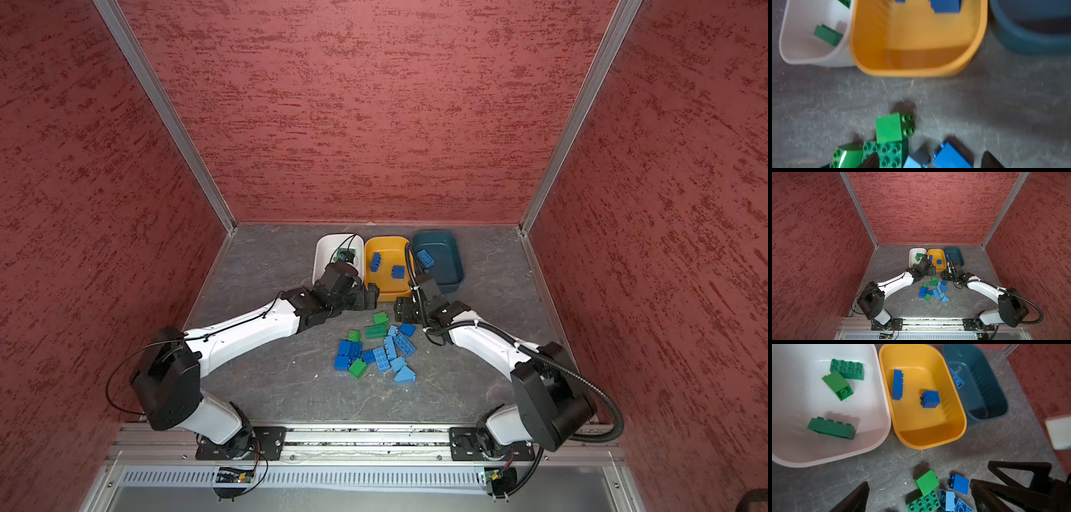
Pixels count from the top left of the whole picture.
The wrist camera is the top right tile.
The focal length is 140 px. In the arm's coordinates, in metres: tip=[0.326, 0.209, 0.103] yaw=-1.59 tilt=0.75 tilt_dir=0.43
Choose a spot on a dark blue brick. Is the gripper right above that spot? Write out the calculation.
Dark blue brick: at (953, 166)
Where the gripper would land: (952, 138)
Gap right in the image: about 0.002 m
Gap up in the image: about -0.026 m
Image right, in the arm's axes = (cos(yaw), sin(yaw)) = (cos(-1.59), sin(-1.59)) = (-0.019, -1.000)
Image up, in the arm's axes = (-sin(yaw), cos(yaw)) = (1.000, -0.019)
Move = gap right * image right + gap up * image up = 0.002 * (-0.019, -1.000) + (-0.026) * (1.000, -0.019) = (-0.026, -0.002) m
New position = tip + move = (0.326, 0.209) + (-0.026, -0.002) = (0.300, 0.207) m
Distance to move = sqrt((-0.026)^2 + (-0.002)^2) = 0.026 m
Lined up (within 0.02 m)? 0.026 >= 0.02, so no
